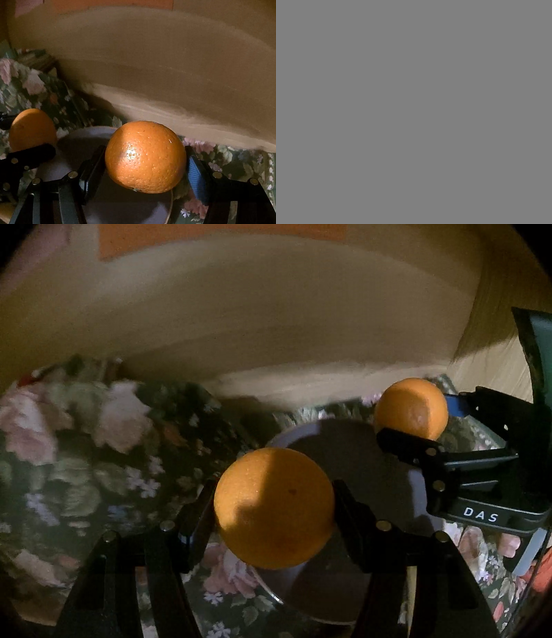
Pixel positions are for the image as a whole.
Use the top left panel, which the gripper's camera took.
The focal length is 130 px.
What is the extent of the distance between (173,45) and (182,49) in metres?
0.01

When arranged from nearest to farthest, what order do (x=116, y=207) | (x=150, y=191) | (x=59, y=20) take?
(x=150, y=191) → (x=116, y=207) → (x=59, y=20)

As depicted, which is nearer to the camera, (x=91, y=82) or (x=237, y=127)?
(x=237, y=127)

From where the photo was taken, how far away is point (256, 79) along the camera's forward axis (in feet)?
0.40

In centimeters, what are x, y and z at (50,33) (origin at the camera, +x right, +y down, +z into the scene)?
(-16.6, -14.8, 18.3)

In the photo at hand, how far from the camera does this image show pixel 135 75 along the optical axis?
193mm

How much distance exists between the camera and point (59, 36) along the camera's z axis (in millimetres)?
185

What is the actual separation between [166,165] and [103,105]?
0.20m

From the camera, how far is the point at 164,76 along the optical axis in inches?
6.99

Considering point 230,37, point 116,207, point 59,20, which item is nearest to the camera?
point 230,37

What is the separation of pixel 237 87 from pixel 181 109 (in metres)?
0.09

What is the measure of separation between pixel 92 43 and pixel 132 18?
0.07 metres

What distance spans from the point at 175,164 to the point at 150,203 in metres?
0.09

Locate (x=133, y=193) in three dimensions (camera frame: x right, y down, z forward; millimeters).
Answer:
(-6, 102, 148)

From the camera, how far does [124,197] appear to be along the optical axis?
0.475 ft

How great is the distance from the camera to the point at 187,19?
11.8cm

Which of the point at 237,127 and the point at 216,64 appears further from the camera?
the point at 237,127

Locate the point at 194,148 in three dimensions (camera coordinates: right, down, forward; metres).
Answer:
(0.094, 0.062, 0.205)

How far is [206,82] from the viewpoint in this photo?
159 mm

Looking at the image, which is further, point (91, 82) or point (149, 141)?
point (91, 82)

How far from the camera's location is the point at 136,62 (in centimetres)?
17.9

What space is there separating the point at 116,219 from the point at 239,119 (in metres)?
0.23

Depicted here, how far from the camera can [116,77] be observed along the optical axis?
207 mm
